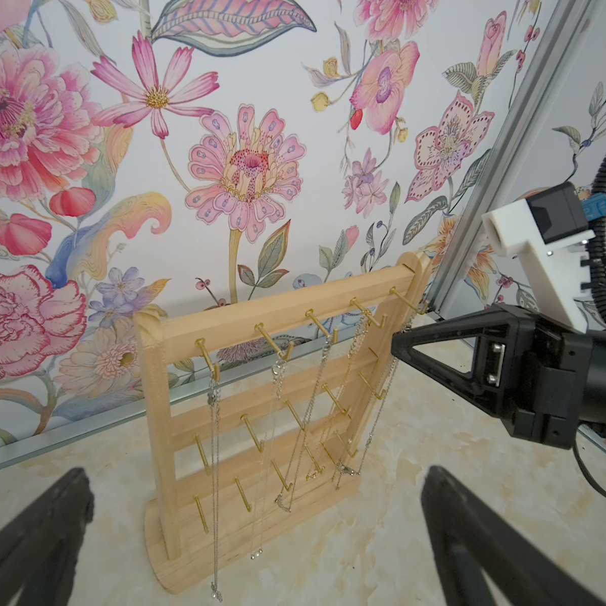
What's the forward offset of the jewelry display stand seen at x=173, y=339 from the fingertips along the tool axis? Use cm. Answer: 10.1cm
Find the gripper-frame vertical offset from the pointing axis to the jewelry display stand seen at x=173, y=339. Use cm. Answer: down: 2.1cm
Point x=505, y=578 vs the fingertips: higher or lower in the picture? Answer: lower
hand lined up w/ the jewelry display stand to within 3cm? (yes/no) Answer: no
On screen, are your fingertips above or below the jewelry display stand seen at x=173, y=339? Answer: below
